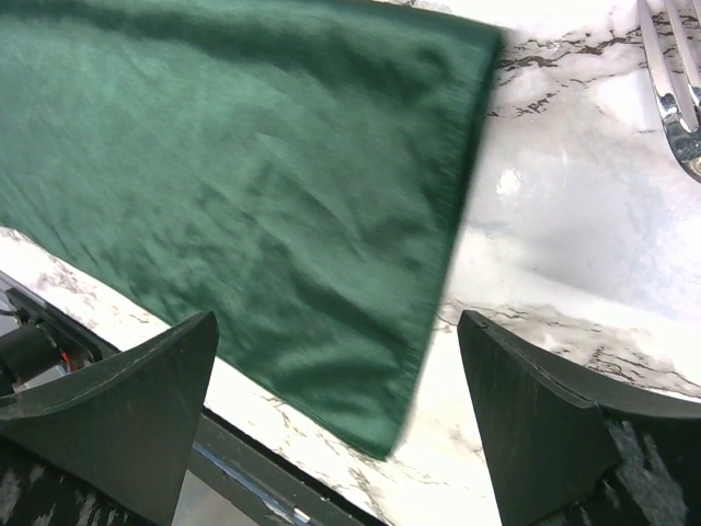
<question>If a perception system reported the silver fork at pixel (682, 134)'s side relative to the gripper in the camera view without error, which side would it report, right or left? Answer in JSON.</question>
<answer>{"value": "right"}</answer>
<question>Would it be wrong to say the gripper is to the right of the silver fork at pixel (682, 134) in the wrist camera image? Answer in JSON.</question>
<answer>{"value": "yes"}</answer>
